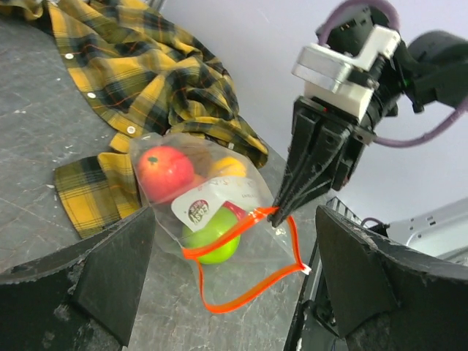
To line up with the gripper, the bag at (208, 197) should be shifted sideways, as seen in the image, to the right.
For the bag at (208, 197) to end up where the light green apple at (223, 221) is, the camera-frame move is 1.5 cm right, 2.3 cm down and 0.9 cm back.
